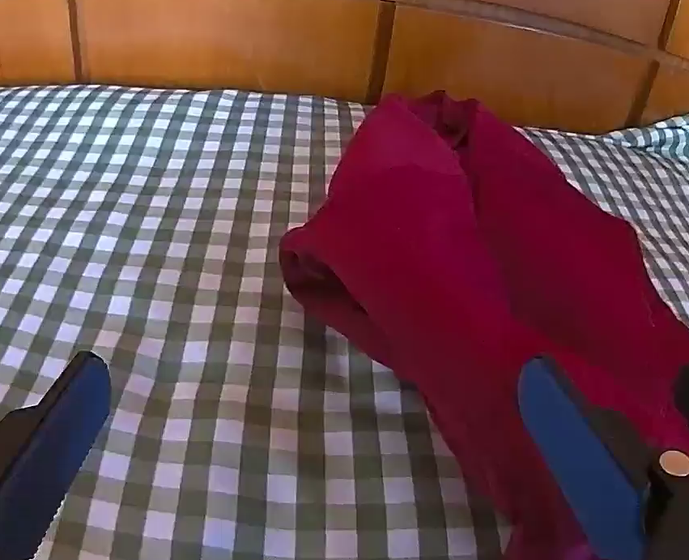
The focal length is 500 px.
Say whether the point at (297, 276) is located less than 18 centimetres from the camera that shot this.
(a) No
(b) Yes
Answer: a
What's the depth of the point at (384, 521) in this frame?
(a) 11.5 centimetres
(b) 23.1 centimetres
Answer: b
The point at (483, 169) vs the point at (569, 16), which is nearer the lens?
(a) the point at (483, 169)
(b) the point at (569, 16)
Answer: a
Tell me how far it is between the point at (665, 38) and the point at (416, 477).
(a) 69.8 centimetres
(b) 35.3 centimetres
(c) 138.0 centimetres
(d) 17.8 centimetres
Answer: a
